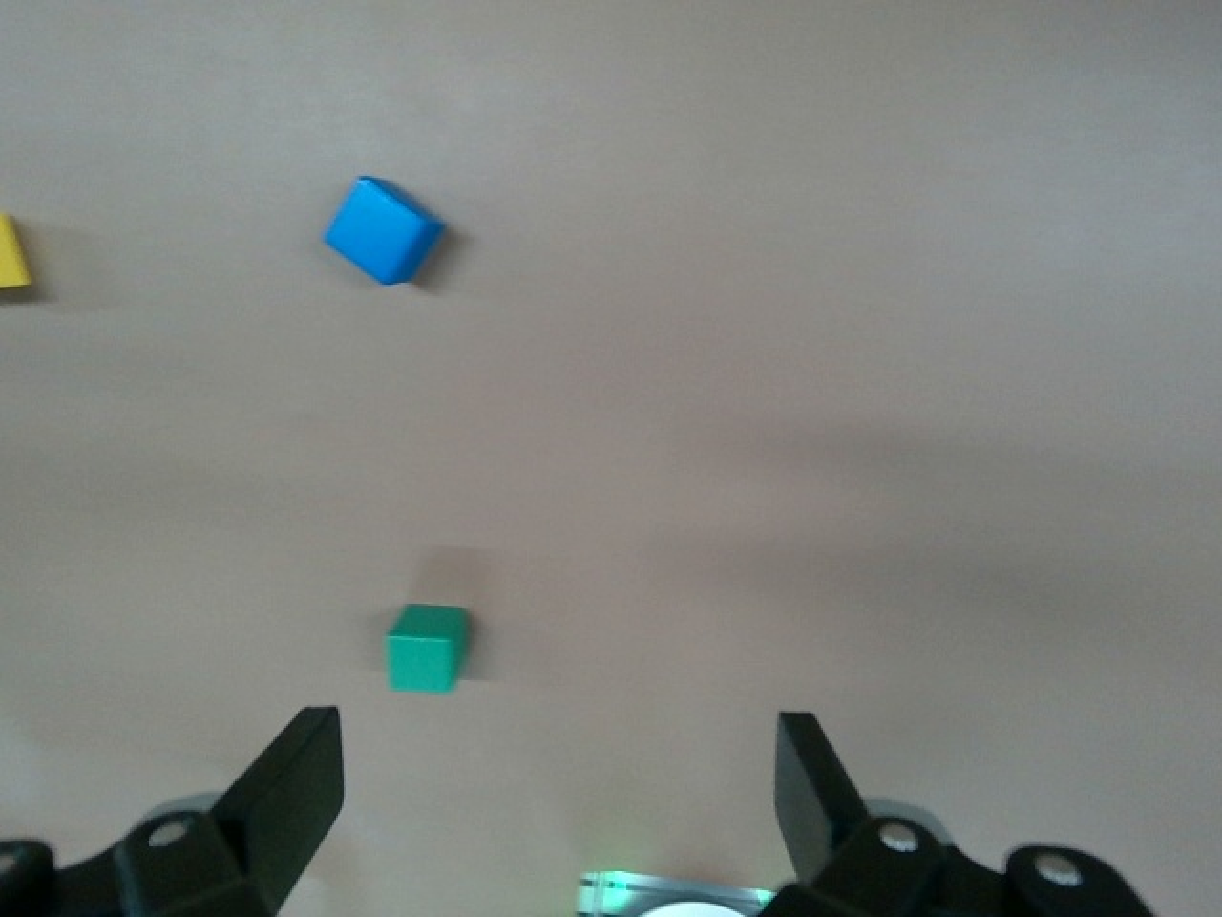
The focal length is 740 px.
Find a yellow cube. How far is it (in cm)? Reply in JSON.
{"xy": [14, 276], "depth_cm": 51.7}
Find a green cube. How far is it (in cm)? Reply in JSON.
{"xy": [426, 640], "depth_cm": 55.6}
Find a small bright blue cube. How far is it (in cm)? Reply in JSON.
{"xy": [384, 230], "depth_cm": 46.1}
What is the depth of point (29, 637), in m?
0.619
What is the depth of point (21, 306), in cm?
53.5
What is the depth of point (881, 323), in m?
0.517
